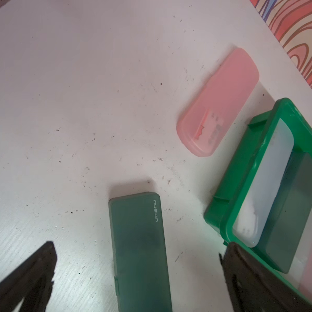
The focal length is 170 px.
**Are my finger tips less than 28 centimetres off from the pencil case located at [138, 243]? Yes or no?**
Yes

